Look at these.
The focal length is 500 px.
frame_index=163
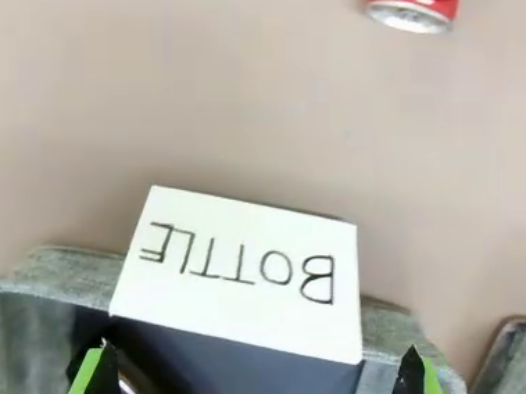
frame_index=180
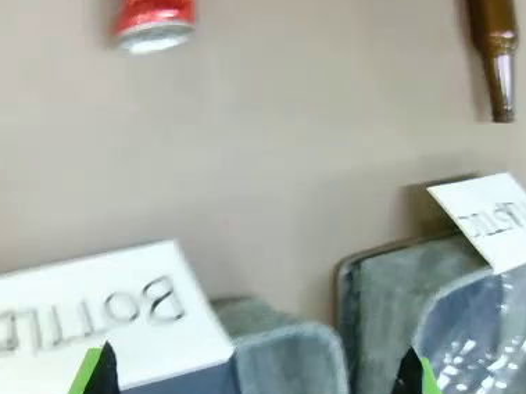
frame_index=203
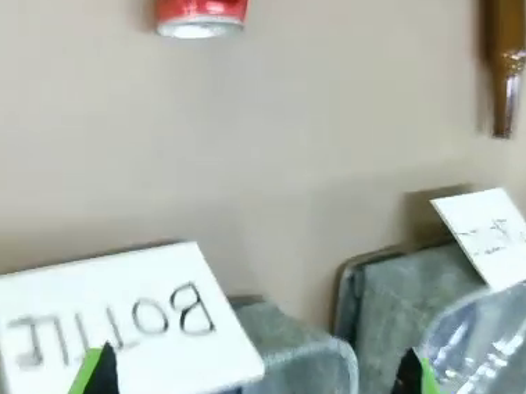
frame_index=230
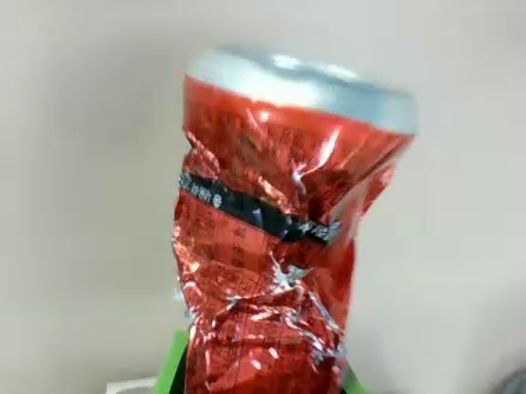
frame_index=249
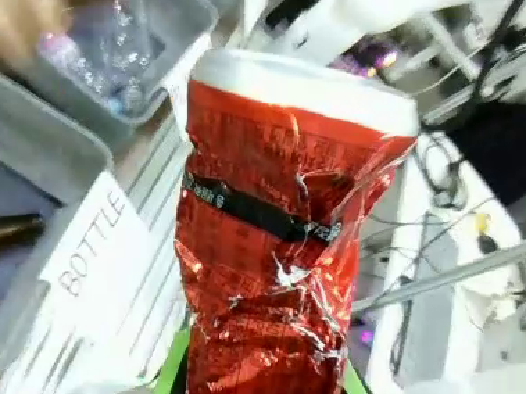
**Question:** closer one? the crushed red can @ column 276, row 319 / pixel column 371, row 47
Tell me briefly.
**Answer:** the crushed red can @ column 276, row 319

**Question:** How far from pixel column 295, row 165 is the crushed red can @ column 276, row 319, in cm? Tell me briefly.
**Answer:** Just about 3.6 centimetres.

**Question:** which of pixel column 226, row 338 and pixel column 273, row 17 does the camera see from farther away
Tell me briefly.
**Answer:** Pixel column 273, row 17, it's more distant.

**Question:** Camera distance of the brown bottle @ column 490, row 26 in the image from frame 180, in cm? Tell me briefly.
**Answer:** Roughly 46.3 centimetres from the viewpoint.

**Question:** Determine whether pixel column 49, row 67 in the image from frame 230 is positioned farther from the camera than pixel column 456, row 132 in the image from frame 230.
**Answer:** no

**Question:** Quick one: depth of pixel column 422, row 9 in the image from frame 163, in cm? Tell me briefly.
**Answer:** I'd say 25.5 centimetres.

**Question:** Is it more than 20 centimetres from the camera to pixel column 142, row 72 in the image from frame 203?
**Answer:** yes

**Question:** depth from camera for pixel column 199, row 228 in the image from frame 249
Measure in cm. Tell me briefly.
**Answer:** It's about 11.8 centimetres away.

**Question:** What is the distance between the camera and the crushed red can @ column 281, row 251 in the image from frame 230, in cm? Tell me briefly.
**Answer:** The depth is 11.4 centimetres.

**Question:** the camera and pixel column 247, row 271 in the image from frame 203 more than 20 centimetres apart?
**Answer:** yes

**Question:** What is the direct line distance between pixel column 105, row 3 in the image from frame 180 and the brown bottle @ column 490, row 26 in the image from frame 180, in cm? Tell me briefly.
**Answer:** Somewhere around 37.2 centimetres.

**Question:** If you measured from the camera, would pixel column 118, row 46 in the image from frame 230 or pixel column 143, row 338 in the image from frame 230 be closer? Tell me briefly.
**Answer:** That would be pixel column 118, row 46 in the image from frame 230.

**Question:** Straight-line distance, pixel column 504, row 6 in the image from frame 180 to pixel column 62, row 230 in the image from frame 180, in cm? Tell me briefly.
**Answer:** Looks like 46.9 centimetres.

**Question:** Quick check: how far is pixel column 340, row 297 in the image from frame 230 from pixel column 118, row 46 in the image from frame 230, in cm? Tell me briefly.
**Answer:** Best guess: 16.6 centimetres.

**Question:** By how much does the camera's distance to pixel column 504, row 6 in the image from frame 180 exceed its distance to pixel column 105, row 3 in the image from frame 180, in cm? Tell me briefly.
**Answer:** Around 15.2 centimetres deeper.

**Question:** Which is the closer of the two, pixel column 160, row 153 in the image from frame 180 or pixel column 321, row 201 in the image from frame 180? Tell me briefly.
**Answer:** It looks like pixel column 160, row 153 in the image from frame 180 is nearer.

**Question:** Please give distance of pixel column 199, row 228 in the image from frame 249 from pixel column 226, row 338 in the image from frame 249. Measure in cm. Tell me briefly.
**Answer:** I get 2.7 centimetres.

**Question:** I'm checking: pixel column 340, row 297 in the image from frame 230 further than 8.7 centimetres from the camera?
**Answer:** yes

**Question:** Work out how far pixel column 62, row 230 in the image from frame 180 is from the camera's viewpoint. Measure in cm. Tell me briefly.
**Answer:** 30.3 centimetres from the camera.

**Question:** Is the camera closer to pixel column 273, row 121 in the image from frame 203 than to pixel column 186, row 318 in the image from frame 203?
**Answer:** no

